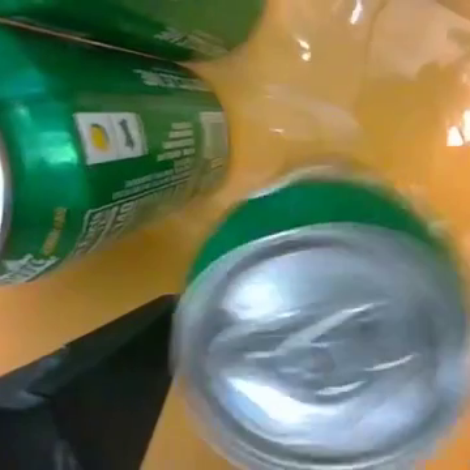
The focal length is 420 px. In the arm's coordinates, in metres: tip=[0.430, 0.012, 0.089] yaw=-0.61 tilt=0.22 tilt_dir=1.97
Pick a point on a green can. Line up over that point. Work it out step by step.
Green can: pixel (327, 332)
Going straight down, the gripper lands at: (332, 312)
Gap right in the image ≈ 0.002 m
Gap up in the image ≈ 0.005 m (measured parallel to the ground, though from here the point appears below the landing spot)
Image right, in the arm's axes = (cos(yaw), sin(yaw)) = (cos(-0.61), sin(-0.61)) = (0.820, -0.573)
Image up, in the arm's axes = (-sin(yaw), cos(yaw)) = (0.573, 0.820)
Move = gap right × image right + gap up × image up = 0.002 × (0.820, -0.573) + 0.005 × (0.573, 0.820) = (0.005, 0.003) m
Goal = tip + move = (0.430, 0.012) + (0.005, 0.003) = (0.435, 0.015) m
Distance to move = √(0.005² + 0.003²) = 0.006 m
Already lined up (within 0.02 m)? 0.006 < 0.02, so yes
